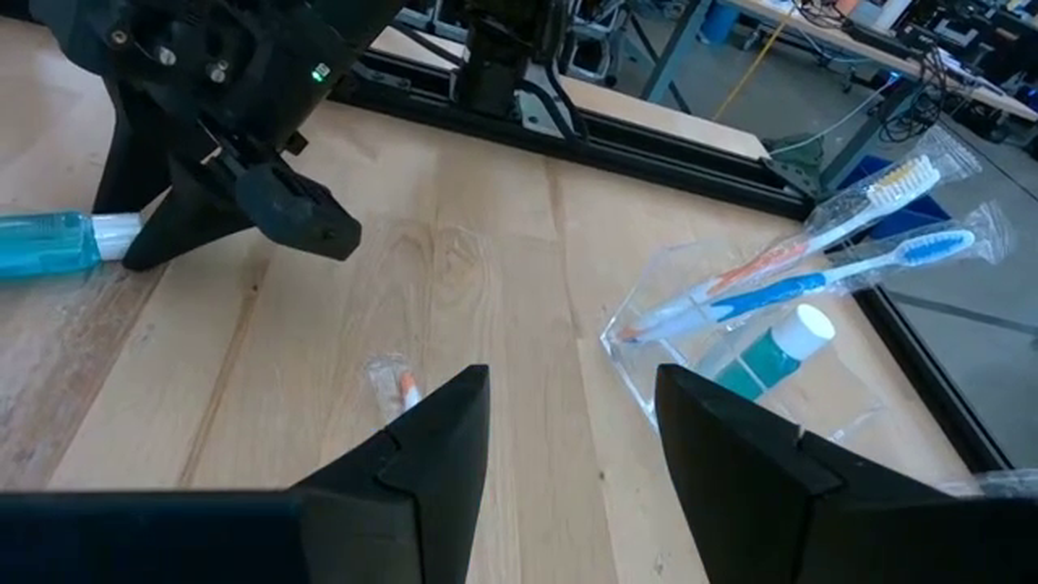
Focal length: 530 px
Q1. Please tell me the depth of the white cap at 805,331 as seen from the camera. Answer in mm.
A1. 263 mm

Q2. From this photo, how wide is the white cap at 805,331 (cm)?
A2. 2.7 cm

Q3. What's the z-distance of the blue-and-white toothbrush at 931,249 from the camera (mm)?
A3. 256 mm

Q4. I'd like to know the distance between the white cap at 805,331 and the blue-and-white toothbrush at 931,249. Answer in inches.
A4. 2.9 in

